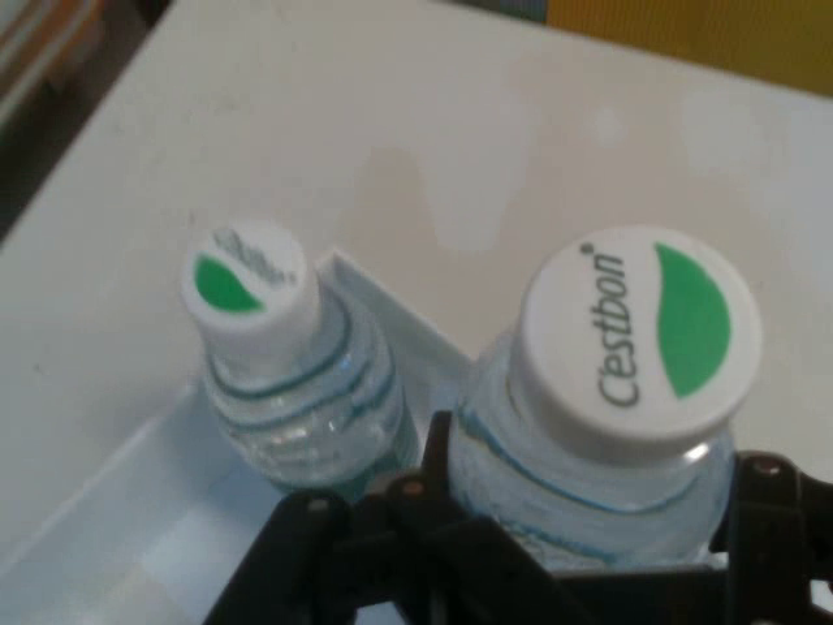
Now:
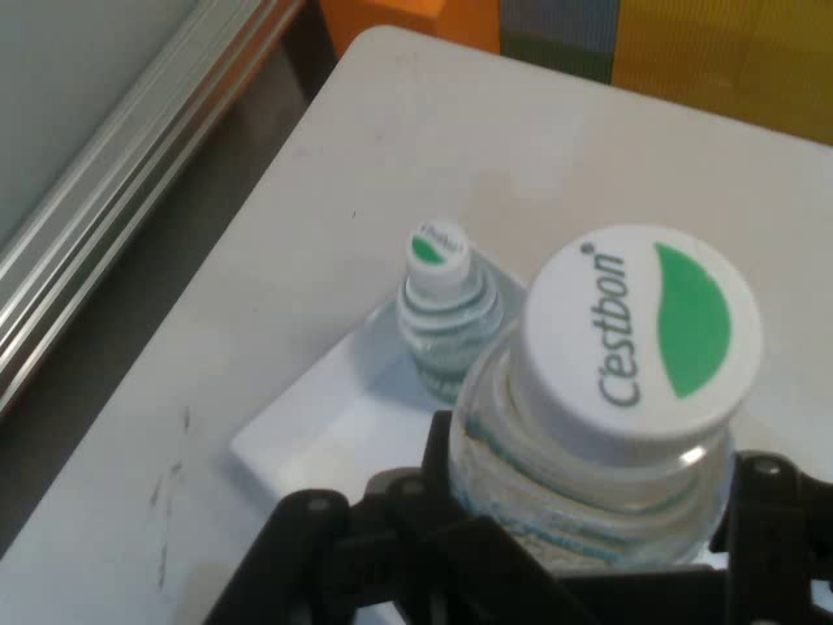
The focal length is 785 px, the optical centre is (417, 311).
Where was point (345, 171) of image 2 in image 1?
[179, 164]
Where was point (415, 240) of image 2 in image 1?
[203, 265]
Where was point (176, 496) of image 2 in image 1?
out of view
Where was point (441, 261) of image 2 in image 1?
[257, 305]
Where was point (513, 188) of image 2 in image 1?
[417, 181]
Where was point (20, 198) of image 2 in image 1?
out of view
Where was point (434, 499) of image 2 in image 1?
on the gripper
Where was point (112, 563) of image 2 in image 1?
out of view
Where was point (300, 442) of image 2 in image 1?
[89, 589]
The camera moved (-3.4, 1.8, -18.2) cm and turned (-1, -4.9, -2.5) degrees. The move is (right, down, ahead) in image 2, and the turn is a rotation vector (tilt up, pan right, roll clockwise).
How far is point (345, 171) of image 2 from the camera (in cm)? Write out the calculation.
In image 1: (179, 164)
Lens distortion: small
With the camera's turn undone = (179, 164) rotated by (1, 4.9, 2.5) degrees = (257, 144)
Parallax in x = 257 - 345 = -88 px
Pixels from centre = 257 - 417 = -160 px
Depth = (focal length * move right - pixels from centre * move ahead) / parallax = (785 * (-3.4) - (-160) * (-18.2)) / (-88) = (-2669 - 2912) / (-88) = -5581 / (-88) = 63.4 cm
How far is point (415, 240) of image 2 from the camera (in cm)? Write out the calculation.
In image 1: (203, 265)
Lens distortion: small
With the camera's turn undone = (203, 265) rotated by (1, 4.9, 2.5) degrees = (276, 245)
Parallax in x = 276 - 415 = -139 px
Pixels from centre = 276 - 417 = -141 px
Depth = (focal length * move right - pixels from centre * move ahead) / parallax = (785 * (-3.4) - (-141) * (-18.2)) / (-139) = (-2669 - 2566.2) / (-139) = -5235.2 / (-139) = 37.7 cm
